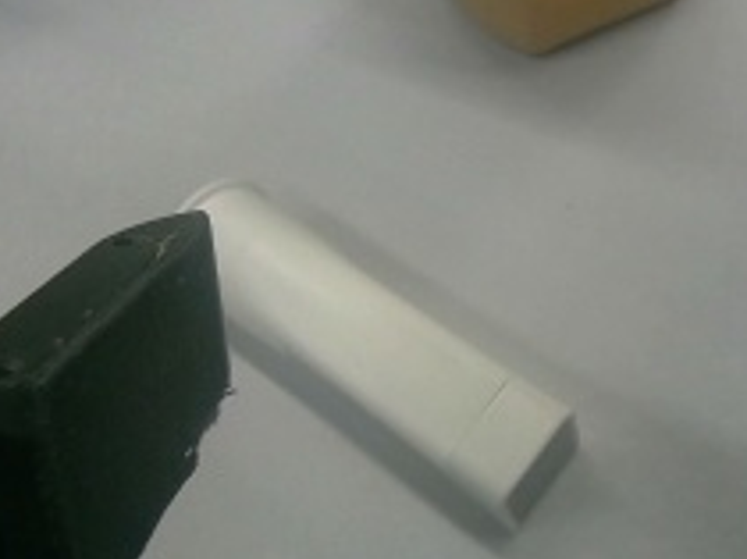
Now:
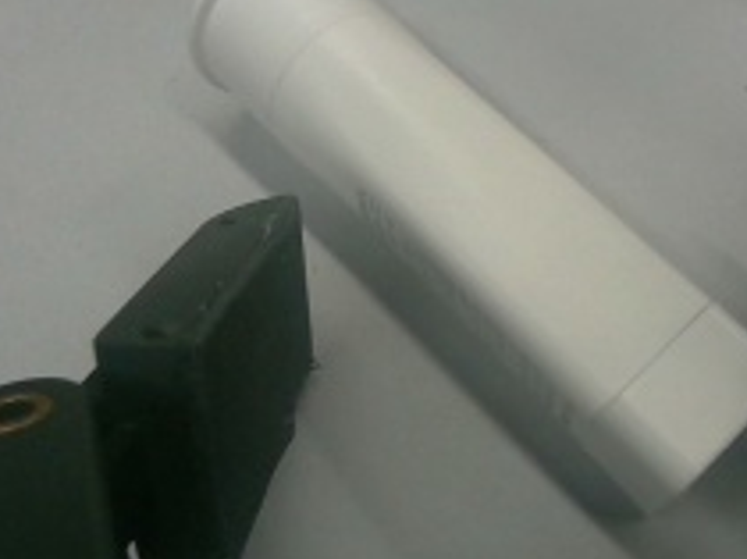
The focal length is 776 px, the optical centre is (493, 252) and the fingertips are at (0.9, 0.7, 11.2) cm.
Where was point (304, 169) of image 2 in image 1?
[247, 333]
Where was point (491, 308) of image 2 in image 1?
[371, 407]
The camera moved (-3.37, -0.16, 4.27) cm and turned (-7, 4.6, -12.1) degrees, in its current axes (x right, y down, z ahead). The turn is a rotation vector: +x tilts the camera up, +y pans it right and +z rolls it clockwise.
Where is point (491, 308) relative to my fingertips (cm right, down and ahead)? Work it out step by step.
Match in image 1: (371, 407)
Lens distortion: small
Corrected for the turn = (371, 407) rotated by (7, -4.6, 12.1) degrees = (289, 277)
Parallax in x = 289 - 491 = -202 px
Pixels from centre = 289 - 493 = -204 px
Depth = (focal length × move right - pixels from centre × move ahead) / parallax = (776 × (-3.37) - (-204) × 4.27) / (-202) = (-2615.12 - (-871.08)) / (-202) = -1744.04 / (-202) = 8.6 cm
Right of the camera = (x - centre x) × depth / focal length = (491 - 493) × 8.6 / 776 = 0.0 cm
Down from the camera = (y - centre y) × depth / focal length = (308 - 252) × 8.6 / 776 = 0.6 cm
From the fingertips = (right, down, depth) - fingertips = (0.0, 0.6, 8.6) - (0.9, 0.7, 11.2) = (-0.9, -0.1, -2.6) cm
Between the fingers? yes
